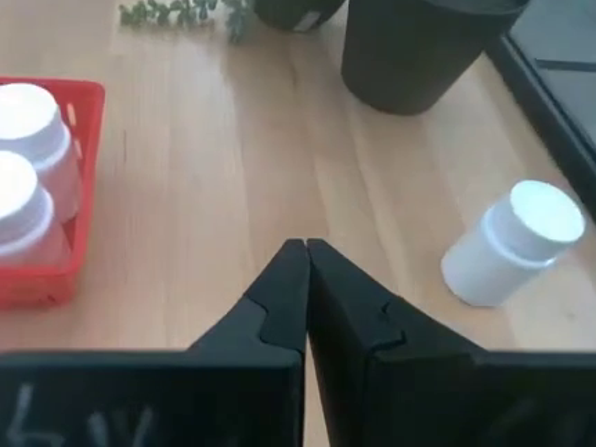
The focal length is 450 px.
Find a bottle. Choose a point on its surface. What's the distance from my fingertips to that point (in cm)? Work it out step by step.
Where the fingertips would meet: pixel (302, 274), depth ≈ 10.9 cm
Bottle: pixel (528, 227), depth ≈ 20.8 cm
Ahead = object depth − fingertip depth = 20.8 − 10.9 = 9.9 cm
Right of the fingertips ≈ 11.5 cm
Down from the fingertips ≈ -0.5 cm
Straight-line distance = √(ahead² + right² + down²) = √(9.9² + 11.5² + (-0.5)²) = 15.2 cm
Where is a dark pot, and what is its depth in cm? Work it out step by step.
Position in the image: (418, 39)
Opposite edges: (346, 31), (504, 31)
Apparent span = 504 − 346 = 158 px
Real span ≈ 10.2 cm
Depth = focal length × real span ÷ apparent span = 450 × 10.2 ÷ 158 = 29.1 cm
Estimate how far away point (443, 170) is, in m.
0.318
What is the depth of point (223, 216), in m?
0.271
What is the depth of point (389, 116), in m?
0.345
